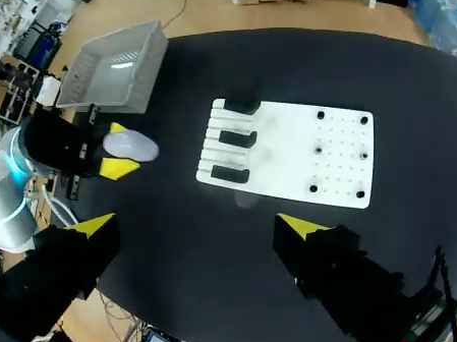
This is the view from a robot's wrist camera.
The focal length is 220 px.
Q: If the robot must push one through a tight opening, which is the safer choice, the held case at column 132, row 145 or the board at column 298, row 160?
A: the held case
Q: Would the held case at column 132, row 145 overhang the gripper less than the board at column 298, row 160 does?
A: yes
